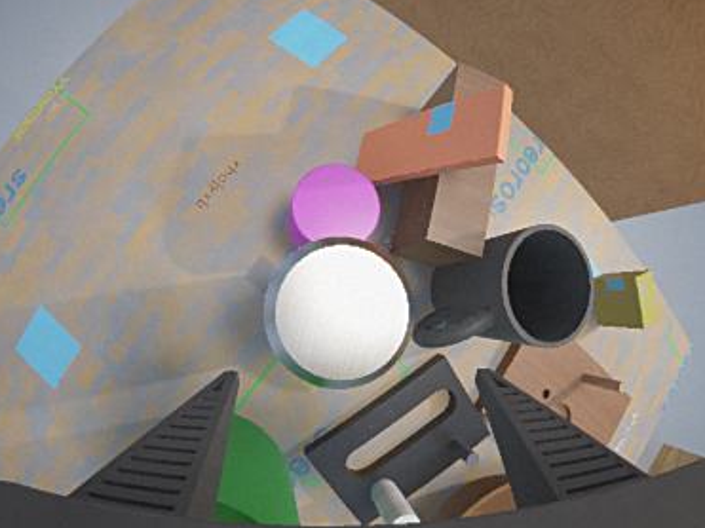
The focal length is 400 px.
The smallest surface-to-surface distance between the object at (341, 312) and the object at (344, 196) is 0.005 m.
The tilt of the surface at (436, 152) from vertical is 24 degrees.
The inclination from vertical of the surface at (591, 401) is 90 degrees.
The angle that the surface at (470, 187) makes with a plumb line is 90 degrees.
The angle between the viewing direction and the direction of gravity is 12 degrees.
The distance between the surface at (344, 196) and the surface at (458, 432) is 0.181 m.
